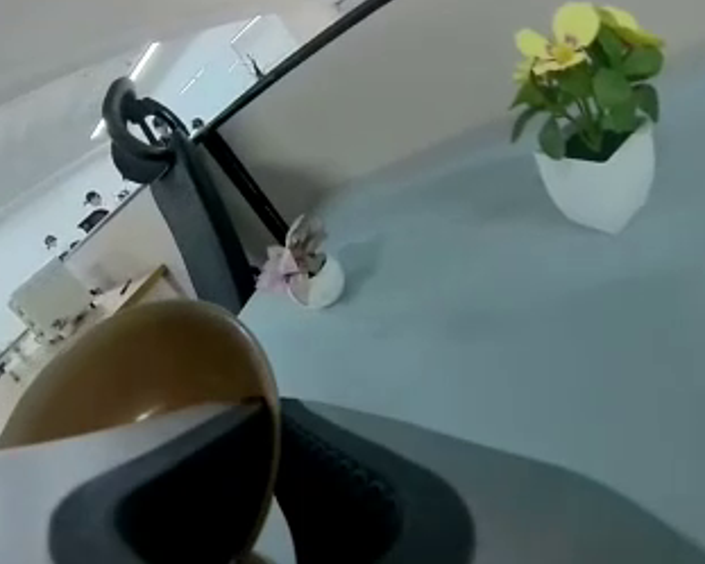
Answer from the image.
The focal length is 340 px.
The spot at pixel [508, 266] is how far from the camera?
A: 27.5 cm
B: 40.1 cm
A
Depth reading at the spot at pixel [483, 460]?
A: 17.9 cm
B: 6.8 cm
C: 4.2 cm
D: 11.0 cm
A
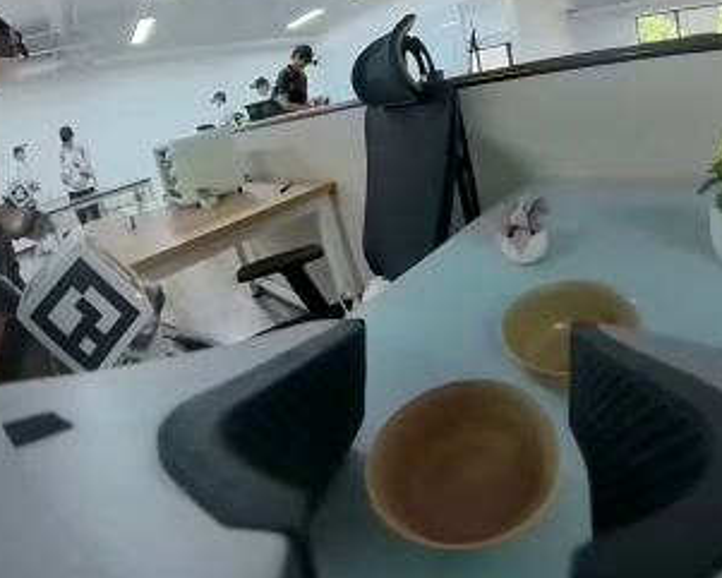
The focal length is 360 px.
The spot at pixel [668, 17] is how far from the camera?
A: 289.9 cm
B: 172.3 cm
A
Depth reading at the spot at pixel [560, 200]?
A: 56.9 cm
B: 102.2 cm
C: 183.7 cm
A
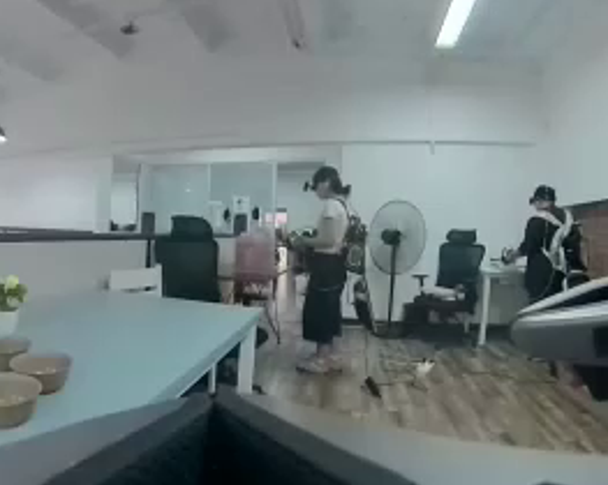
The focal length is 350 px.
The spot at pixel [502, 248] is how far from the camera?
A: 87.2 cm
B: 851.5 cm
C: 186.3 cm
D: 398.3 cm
D
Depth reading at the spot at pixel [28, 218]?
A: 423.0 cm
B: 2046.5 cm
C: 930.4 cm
A
